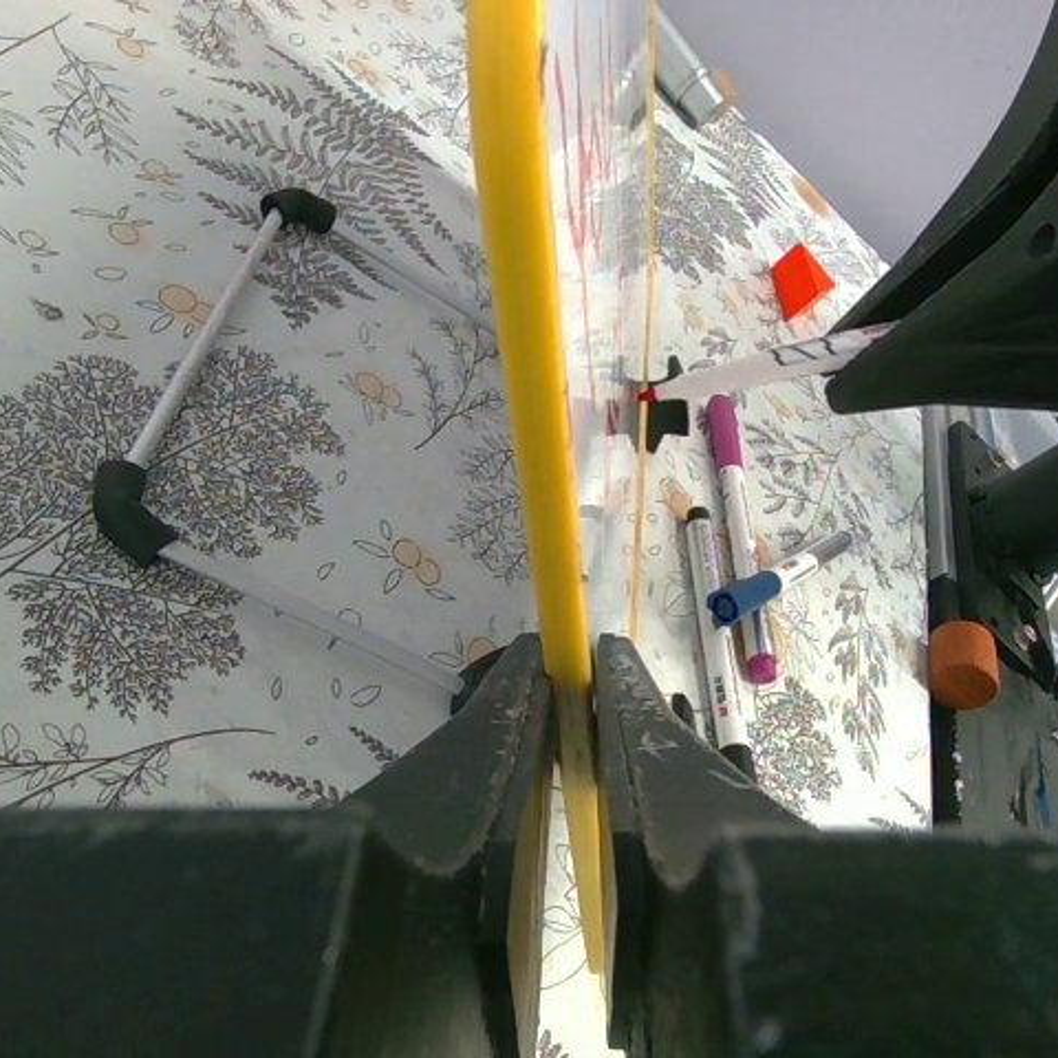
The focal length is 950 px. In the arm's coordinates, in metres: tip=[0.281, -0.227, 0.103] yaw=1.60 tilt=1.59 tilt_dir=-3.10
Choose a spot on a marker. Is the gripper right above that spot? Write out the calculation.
Marker: pixel (746, 594)
Spot straight below the gripper: (313, 856)
Gap right in the image ≈ 0.129 m
Gap up in the image ≈ 0.121 m
Image right, in the arm's axes = (cos(yaw), sin(yaw)) = (cos(1.60), sin(1.60)) = (-0.029, 1.000)
Image up, in the arm's axes = (-sin(yaw), cos(yaw)) = (-1.000, -0.029)
Move = gap right * image right + gap up * image up = 0.129 * (-0.029, 1.000) + 0.121 * (-1.000, -0.029) = (-0.125, 0.125) m
Target = tip + move = (0.281, -0.227) + (-0.125, 0.125) = (0.156, -0.102) m
Distance to move = sqrt((-0.125)^2 + 0.125^2) = 0.177 m
Lined up (within 0.02 m)? 0.177 >= 0.02, so no
